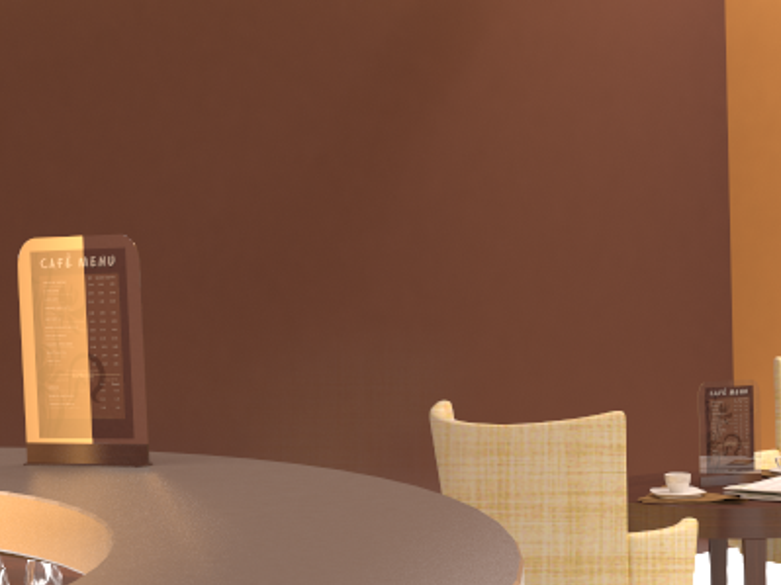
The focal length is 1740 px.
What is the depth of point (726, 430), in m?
5.529
